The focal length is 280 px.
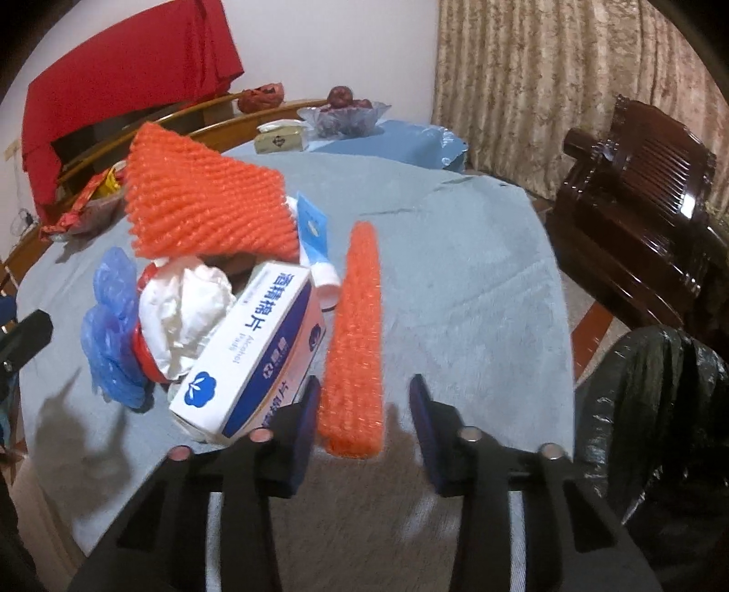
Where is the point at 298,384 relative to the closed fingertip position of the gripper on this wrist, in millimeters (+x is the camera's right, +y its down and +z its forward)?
(-40, 7, 30)

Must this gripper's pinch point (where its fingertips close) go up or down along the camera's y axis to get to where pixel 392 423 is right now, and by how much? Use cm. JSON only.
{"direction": "down", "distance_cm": 2.6}

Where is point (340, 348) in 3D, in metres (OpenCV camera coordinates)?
(-0.012, 0.018, 0.133)

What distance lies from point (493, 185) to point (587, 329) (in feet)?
2.674

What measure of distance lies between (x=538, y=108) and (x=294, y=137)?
185.8 centimetres

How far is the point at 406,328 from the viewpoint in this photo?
19.5cm

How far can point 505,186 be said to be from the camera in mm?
371

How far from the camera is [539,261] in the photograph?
0.217 meters

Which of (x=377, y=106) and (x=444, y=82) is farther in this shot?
(x=444, y=82)

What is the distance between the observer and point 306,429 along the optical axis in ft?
0.287

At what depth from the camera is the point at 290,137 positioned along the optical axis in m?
0.526

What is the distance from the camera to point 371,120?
0.609 metres

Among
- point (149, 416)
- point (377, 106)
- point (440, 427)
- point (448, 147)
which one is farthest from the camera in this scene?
point (448, 147)

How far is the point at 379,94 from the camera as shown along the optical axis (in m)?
1.670

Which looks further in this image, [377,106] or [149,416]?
[377,106]

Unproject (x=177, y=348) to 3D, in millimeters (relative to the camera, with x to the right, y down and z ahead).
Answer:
(-95, 19, 119)

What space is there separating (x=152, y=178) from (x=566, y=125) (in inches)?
85.01

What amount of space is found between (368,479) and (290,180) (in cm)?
43.2

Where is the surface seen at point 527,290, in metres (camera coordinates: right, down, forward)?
(0.129, -0.016, 0.195)

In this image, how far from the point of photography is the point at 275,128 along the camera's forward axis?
526 millimetres

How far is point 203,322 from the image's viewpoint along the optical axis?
0.125 m

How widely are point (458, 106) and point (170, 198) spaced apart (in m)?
2.502

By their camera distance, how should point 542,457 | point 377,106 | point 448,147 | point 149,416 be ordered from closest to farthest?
point 542,457 → point 149,416 → point 377,106 → point 448,147

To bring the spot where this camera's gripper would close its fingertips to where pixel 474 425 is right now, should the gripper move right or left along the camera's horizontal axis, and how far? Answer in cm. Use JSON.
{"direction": "right", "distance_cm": 5.8}

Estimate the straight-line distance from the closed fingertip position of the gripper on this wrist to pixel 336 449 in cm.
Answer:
3.4

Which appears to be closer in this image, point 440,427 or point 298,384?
point 440,427

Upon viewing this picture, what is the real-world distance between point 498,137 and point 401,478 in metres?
2.324
